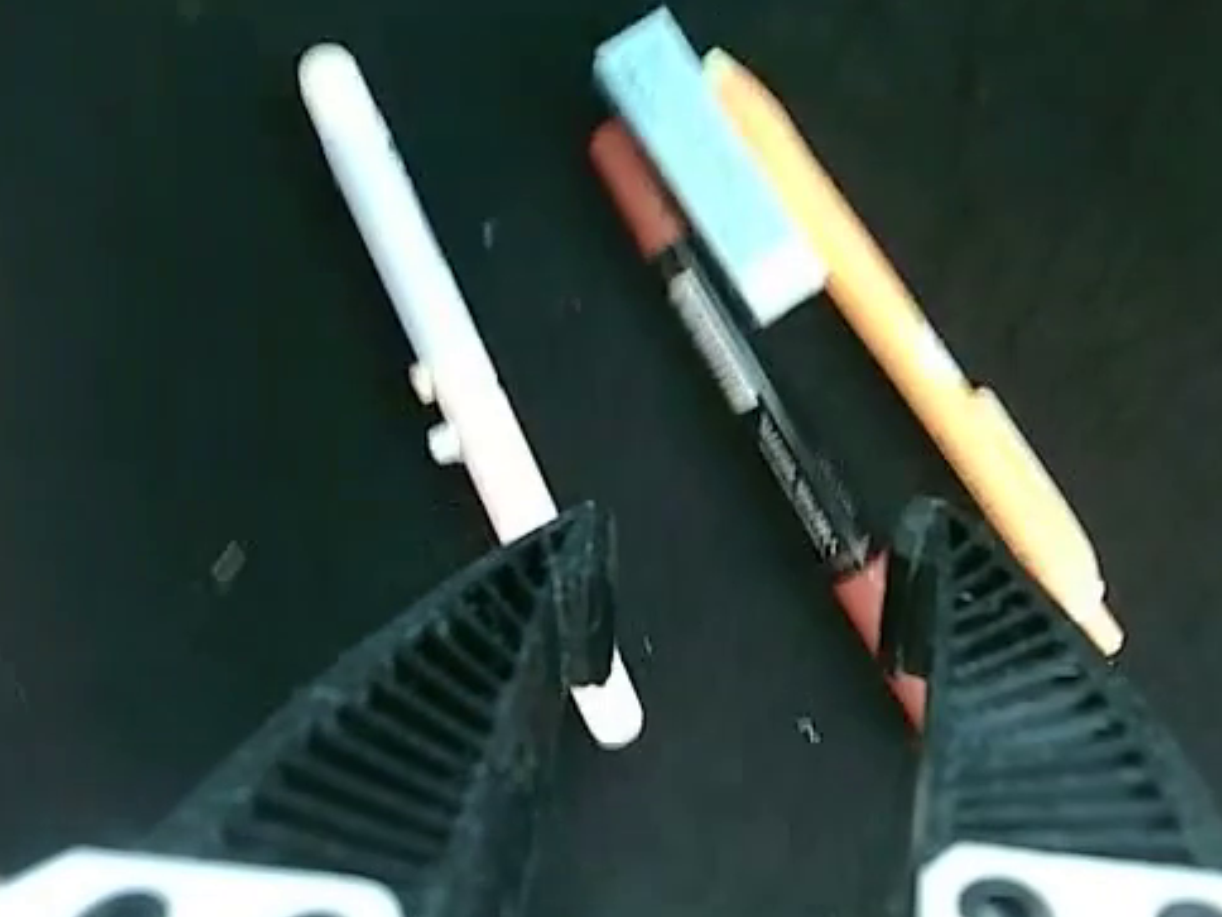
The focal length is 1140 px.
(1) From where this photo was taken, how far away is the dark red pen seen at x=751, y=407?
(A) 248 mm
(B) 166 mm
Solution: A
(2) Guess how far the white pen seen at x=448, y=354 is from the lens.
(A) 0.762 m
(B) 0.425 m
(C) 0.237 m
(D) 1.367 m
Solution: C
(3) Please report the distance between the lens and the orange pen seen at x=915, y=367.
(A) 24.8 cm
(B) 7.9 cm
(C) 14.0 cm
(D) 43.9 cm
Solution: A
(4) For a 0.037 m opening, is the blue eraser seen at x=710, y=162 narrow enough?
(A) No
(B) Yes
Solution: B
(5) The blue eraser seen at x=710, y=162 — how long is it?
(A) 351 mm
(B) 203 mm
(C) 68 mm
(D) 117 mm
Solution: C
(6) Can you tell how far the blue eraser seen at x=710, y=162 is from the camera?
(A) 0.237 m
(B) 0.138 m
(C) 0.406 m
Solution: A
